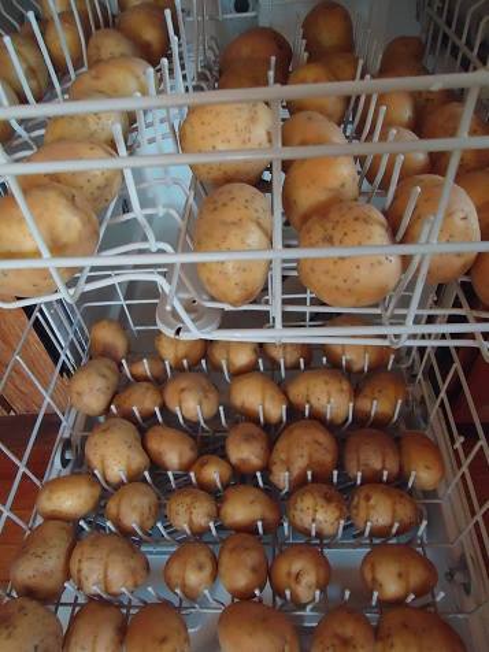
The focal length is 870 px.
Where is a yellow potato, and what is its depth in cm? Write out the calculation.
Position in the image: (303, 455)
Edges: (271, 481), (330, 433)
Apparent size = √((330 - 271)² + (481 - 433)²) = 76 px
Physical size ≈ 7.6 cm
Distance = focal length × physical size / apparent size = 870 × 7.6 / 76 = 87.0 cm
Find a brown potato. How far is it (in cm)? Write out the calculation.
Position in the image: (43, 560)
Edges: (28, 596), (62, 521)
Apparent size = √((62 - 28)² + (596 - 521)²) = 82 px
Physical size ≈ 7.8 cm
Distance = focal length × physical size / apparent size = 870 × 7.8 / 82 = 82.8 cm
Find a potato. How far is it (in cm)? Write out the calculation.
Position in the image: (233, 233)
Edges: (232, 304), (236, 184)
Apparent size = √((236 - 232)² + (304 - 184)²) = 120 px
Physical size ≈ 9.7 cm
Distance = focal length × physical size / apparent size = 870 × 9.7 / 120 = 70.3 cm
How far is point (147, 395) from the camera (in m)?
0.948
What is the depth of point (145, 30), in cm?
91.5
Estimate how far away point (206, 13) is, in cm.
98.5
